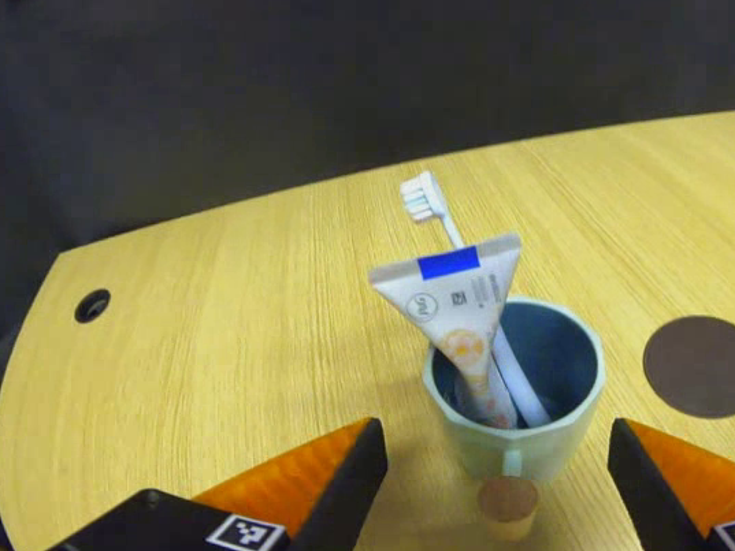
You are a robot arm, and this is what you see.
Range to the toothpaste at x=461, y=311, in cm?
14.1 cm from the camera.

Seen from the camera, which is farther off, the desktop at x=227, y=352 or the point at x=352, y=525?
The desktop at x=227, y=352, by depth.

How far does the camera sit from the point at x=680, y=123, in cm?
Looks like 48.4 cm.

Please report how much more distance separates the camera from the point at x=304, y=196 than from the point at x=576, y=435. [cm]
36.3 cm behind.

